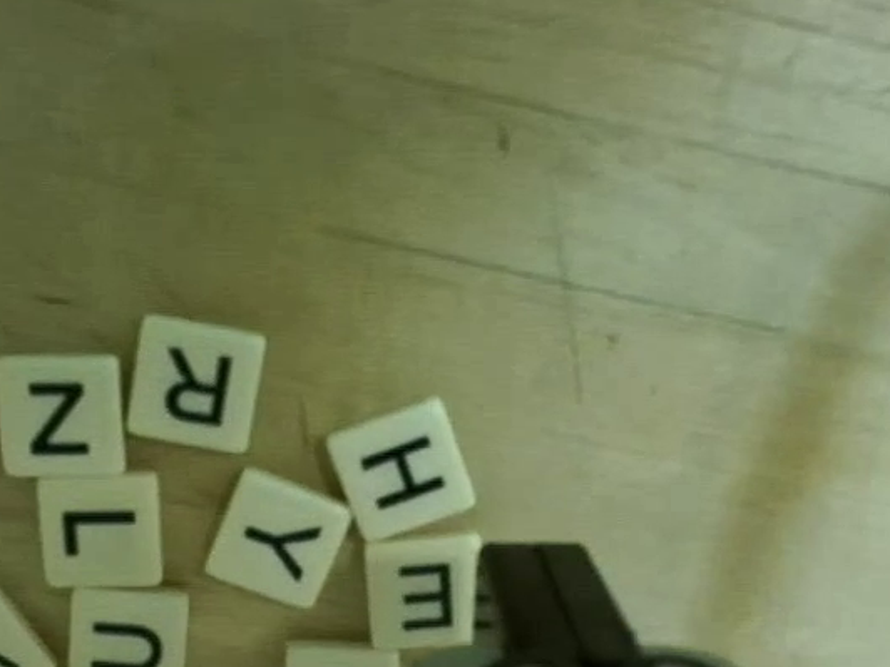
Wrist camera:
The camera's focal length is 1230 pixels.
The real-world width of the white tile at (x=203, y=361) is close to 0.019 m.
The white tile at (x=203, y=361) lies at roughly 0.184 m from the camera.
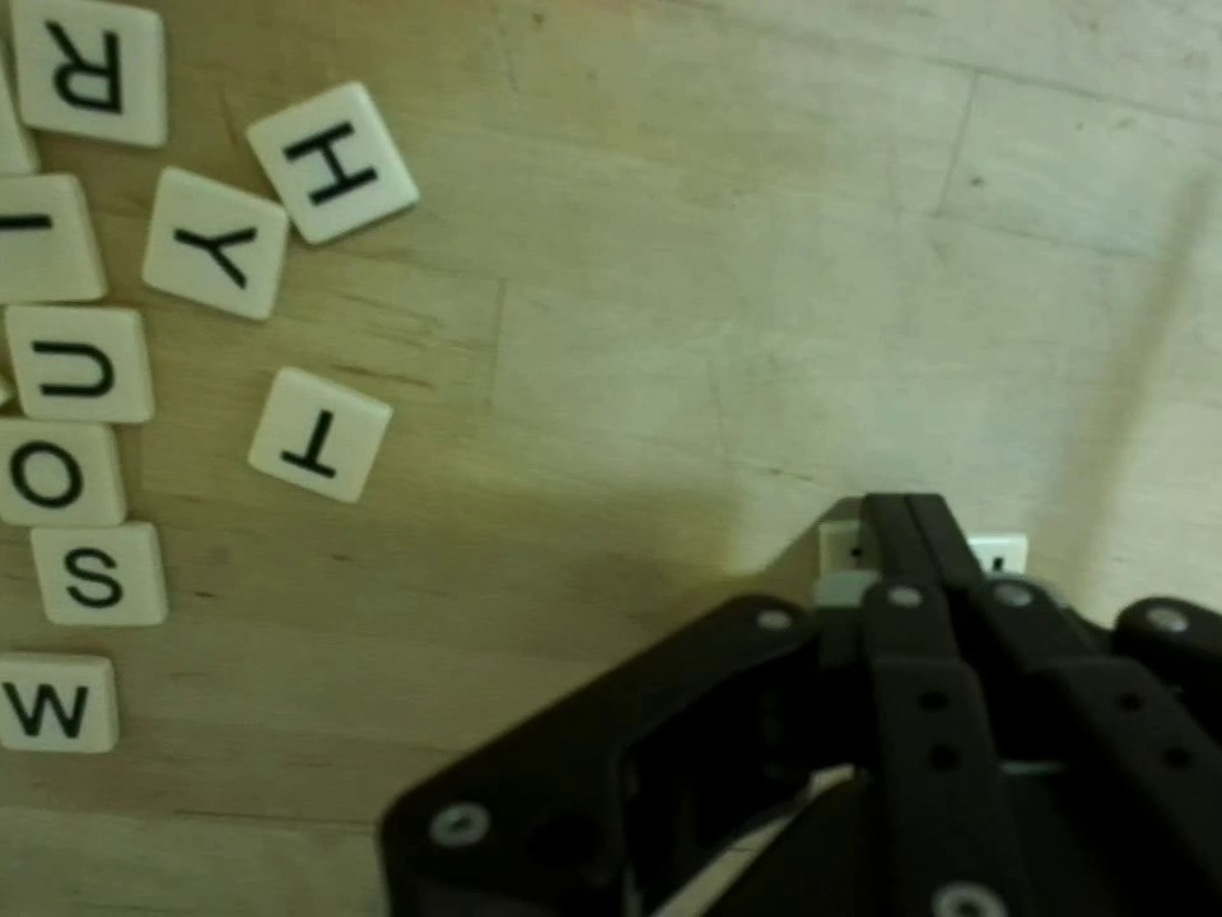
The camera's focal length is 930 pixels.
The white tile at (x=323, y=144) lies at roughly 0.139 m from the camera.
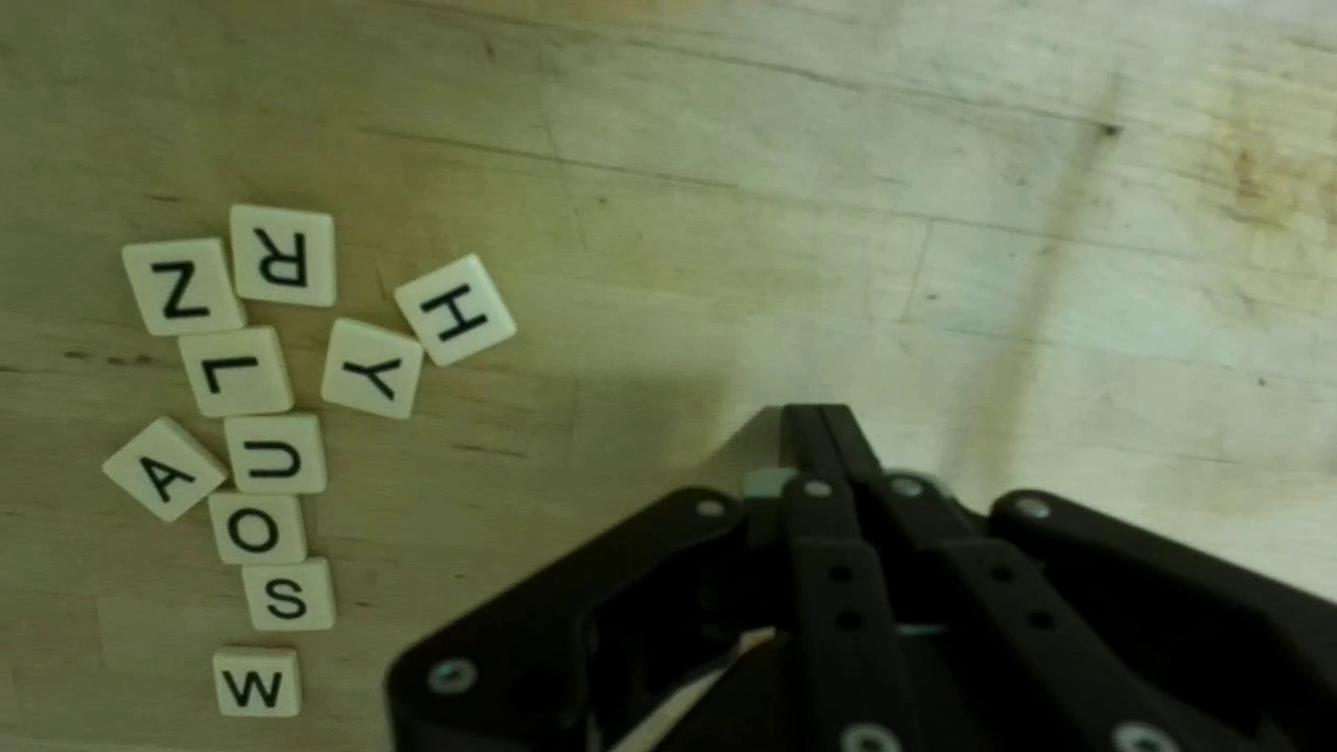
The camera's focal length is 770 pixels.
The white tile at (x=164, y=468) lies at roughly 0.167 m from the camera.
